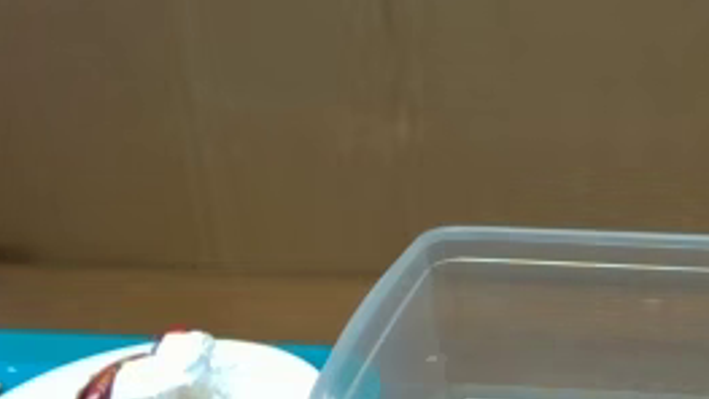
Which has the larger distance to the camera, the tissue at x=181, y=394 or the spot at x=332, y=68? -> The spot at x=332, y=68 is further.
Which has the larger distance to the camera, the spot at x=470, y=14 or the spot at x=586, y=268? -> The spot at x=470, y=14 is further.
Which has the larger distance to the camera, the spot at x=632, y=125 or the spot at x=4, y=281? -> The spot at x=4, y=281 is further.
